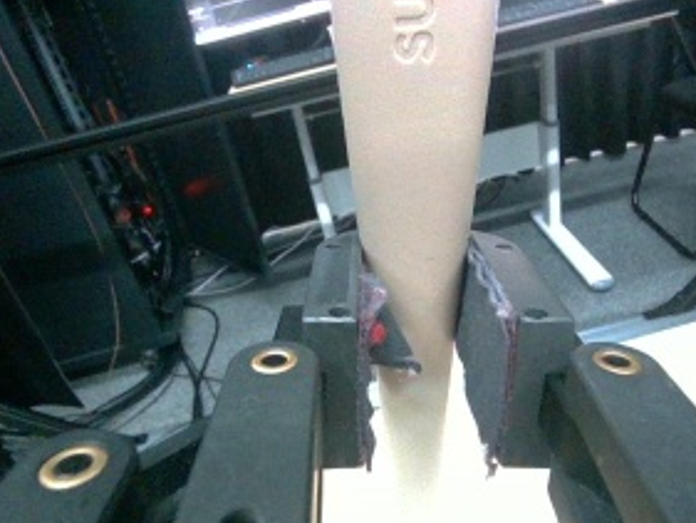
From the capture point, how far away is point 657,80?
204.5cm

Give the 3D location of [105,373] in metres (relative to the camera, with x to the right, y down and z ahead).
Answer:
(-0.696, 0.320, 1.560)

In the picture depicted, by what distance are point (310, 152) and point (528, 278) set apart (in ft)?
4.989

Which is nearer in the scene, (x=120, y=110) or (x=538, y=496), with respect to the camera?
(x=538, y=496)

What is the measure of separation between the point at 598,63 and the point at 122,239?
178.5cm

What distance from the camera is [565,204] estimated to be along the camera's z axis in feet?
6.492

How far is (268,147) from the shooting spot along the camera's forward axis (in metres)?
1.941

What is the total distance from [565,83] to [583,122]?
18.9 centimetres

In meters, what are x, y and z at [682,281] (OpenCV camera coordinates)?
(0.948, 0.056, 1.487)

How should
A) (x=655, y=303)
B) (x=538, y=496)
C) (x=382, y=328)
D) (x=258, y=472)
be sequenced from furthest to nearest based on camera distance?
(x=655, y=303) > (x=538, y=496) > (x=382, y=328) > (x=258, y=472)

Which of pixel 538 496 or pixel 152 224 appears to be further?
pixel 152 224

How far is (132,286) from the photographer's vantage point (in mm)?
1424

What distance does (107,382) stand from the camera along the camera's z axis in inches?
60.37

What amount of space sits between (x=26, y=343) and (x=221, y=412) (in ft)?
4.453

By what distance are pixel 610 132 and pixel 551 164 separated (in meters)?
0.667

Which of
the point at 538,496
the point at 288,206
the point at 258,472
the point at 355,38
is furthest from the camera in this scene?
the point at 288,206

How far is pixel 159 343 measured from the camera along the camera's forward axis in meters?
1.521

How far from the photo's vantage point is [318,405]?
6.3 centimetres

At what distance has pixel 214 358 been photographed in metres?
1.564

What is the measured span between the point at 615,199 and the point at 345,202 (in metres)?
1.030

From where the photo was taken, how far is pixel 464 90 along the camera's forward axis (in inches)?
3.02

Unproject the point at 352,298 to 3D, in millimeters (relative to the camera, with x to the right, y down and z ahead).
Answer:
(1, 6, 81)

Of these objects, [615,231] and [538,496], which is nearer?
[538,496]
